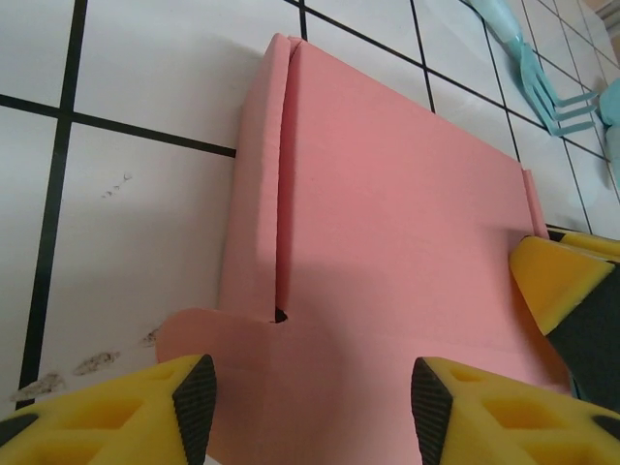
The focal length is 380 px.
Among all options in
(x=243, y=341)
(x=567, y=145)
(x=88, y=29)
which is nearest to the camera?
(x=243, y=341)

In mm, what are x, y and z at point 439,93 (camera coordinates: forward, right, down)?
(263, 90, -97)

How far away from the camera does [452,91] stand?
0.27 meters

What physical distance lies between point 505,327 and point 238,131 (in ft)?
0.44

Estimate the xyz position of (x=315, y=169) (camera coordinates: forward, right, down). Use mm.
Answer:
(121, 2, -21)

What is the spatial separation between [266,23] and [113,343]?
16.1 centimetres

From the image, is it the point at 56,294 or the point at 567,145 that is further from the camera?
the point at 567,145

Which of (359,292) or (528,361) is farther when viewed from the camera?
(528,361)

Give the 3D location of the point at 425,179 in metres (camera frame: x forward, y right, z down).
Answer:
(0.152, 0.047, -0.022)

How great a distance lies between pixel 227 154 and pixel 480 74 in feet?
0.82

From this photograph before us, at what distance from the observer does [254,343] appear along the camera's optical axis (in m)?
0.09

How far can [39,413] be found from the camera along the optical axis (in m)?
0.06

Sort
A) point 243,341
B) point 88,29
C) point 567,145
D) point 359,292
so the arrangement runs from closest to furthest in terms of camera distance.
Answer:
point 243,341, point 359,292, point 88,29, point 567,145

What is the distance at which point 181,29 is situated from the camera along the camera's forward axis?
0.527ft

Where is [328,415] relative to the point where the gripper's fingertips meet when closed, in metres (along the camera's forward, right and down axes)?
(0.005, 0.004, 0.012)

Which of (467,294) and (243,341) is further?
(467,294)

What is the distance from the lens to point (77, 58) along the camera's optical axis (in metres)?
0.13

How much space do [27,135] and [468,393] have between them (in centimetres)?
14.0

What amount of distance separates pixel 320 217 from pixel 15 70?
0.11m

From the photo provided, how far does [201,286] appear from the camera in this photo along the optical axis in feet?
0.44

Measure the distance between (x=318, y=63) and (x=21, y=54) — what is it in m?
0.10

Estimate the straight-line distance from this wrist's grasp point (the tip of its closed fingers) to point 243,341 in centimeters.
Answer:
1.9

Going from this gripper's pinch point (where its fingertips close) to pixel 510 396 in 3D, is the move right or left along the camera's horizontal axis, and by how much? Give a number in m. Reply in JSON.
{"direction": "right", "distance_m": 0.035}

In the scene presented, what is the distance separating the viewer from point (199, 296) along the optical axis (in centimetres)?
13.3

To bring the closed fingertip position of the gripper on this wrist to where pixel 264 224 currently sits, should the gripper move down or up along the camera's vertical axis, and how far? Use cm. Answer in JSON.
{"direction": "up", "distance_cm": 3.7}

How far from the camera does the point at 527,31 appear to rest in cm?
40.0

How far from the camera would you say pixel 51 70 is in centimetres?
12.7
